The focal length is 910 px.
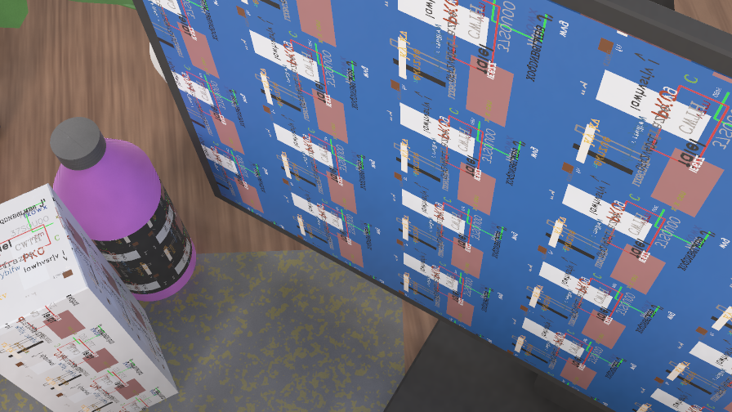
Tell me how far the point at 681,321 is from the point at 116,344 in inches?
12.83

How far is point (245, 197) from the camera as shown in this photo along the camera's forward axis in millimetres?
608

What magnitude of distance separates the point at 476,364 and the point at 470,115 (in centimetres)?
32.4

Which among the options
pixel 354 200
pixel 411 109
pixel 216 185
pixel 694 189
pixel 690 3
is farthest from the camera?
pixel 690 3

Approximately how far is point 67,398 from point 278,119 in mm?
246

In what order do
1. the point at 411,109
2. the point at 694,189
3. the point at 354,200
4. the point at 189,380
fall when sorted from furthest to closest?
the point at 189,380 > the point at 354,200 > the point at 411,109 > the point at 694,189

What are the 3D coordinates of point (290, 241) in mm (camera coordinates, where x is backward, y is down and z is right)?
(-713, 28, -59)

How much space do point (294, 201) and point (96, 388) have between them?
0.590ft

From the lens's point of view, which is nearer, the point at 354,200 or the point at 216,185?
the point at 354,200

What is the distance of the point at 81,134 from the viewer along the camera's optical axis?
0.545 meters

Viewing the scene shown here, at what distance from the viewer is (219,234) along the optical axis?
718mm

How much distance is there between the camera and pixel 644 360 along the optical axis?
18.45 inches

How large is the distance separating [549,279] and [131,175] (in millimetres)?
277

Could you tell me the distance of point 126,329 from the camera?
54.4cm

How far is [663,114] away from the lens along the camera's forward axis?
0.300 m

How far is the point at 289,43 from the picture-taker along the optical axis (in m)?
0.401

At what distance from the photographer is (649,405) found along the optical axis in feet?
1.690

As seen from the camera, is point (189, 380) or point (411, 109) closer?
point (411, 109)

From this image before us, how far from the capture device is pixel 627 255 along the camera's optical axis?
1.277 feet

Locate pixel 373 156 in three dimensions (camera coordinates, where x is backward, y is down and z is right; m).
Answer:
(-0.447, -0.024, 0.004)

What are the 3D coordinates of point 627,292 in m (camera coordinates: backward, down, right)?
(-0.417, 0.040, 0.120)

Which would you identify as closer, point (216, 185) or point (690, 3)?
point (216, 185)

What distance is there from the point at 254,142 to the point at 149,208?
116 millimetres
